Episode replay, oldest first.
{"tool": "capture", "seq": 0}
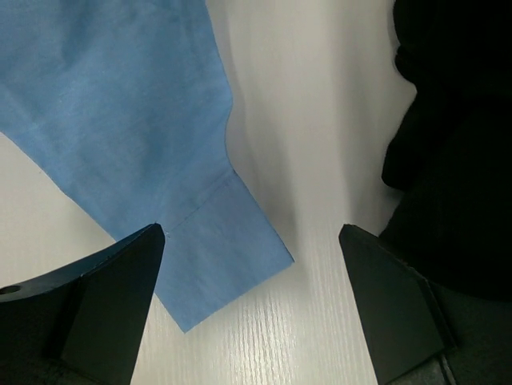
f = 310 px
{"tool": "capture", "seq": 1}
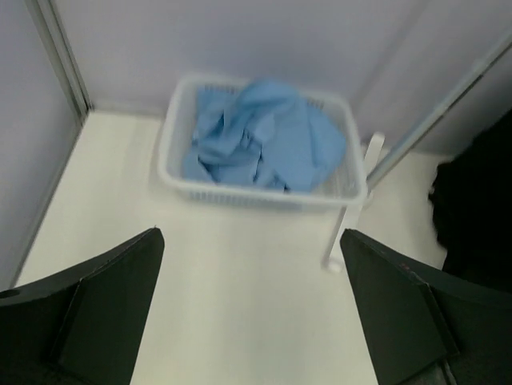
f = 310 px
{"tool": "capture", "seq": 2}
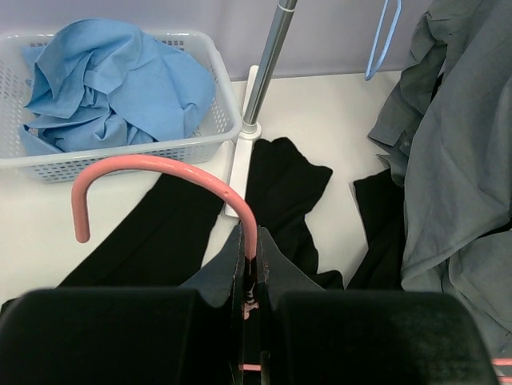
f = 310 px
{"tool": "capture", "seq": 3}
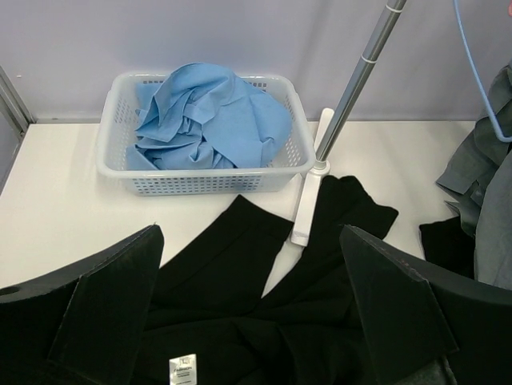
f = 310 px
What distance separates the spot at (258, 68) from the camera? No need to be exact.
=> 64cm
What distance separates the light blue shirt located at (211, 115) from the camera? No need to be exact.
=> 52cm
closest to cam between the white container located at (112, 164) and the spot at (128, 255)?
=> The spot at (128, 255)
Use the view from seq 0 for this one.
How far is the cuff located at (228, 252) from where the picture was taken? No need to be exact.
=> 19cm
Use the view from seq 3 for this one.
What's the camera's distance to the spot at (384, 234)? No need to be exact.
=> 54cm
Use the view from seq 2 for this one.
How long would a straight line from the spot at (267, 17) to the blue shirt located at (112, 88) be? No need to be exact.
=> 34cm
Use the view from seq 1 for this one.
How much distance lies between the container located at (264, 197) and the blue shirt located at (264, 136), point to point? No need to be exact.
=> 10cm
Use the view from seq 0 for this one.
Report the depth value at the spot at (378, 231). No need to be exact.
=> 23cm
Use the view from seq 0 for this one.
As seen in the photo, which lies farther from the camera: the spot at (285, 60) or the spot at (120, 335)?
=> The spot at (285, 60)
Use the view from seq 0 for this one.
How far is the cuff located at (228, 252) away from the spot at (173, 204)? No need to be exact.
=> 5cm
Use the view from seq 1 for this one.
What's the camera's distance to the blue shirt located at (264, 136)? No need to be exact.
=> 52cm
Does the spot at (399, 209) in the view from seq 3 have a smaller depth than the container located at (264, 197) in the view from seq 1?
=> No
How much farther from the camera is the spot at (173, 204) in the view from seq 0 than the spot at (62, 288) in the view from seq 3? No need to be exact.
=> 12cm
